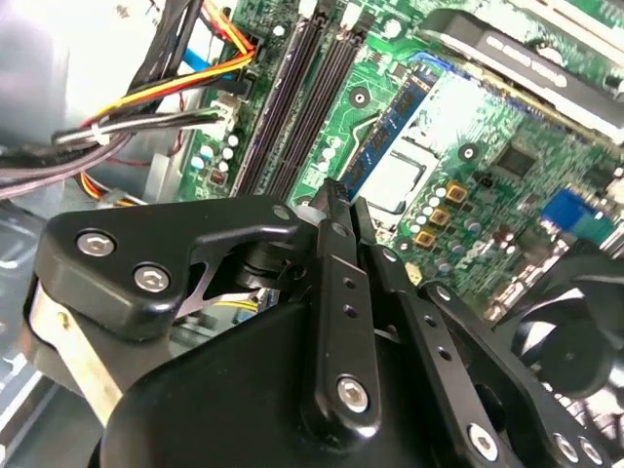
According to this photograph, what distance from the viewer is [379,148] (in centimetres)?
21.9

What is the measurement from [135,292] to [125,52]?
0.21 metres

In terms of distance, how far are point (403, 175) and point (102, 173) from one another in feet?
0.66

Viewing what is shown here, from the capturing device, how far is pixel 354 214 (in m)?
0.15

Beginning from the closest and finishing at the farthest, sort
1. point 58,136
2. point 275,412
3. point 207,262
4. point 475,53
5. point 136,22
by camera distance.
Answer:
point 275,412 < point 207,262 < point 475,53 < point 58,136 < point 136,22

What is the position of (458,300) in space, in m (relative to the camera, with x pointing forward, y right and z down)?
(0.121, 0.047, 0.022)

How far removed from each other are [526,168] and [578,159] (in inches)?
1.27

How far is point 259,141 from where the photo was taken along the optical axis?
0.753ft

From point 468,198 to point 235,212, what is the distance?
7.49 inches

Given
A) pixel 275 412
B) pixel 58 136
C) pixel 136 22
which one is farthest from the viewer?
pixel 136 22

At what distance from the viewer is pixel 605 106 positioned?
152 mm

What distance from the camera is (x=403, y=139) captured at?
227mm

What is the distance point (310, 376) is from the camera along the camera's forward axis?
69 millimetres

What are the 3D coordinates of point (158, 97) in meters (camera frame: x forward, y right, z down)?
(0.176, -0.070, -0.061)

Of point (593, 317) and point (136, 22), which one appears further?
point (136, 22)

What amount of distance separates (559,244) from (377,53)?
0.547 ft

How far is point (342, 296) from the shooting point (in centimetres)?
9.0

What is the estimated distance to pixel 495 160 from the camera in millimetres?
235

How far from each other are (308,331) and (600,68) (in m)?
0.23

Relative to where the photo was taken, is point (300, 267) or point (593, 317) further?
point (593, 317)

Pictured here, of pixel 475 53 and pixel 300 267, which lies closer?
pixel 300 267

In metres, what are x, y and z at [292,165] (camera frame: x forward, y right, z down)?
(0.237, -0.011, -0.040)

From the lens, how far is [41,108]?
24.6 cm
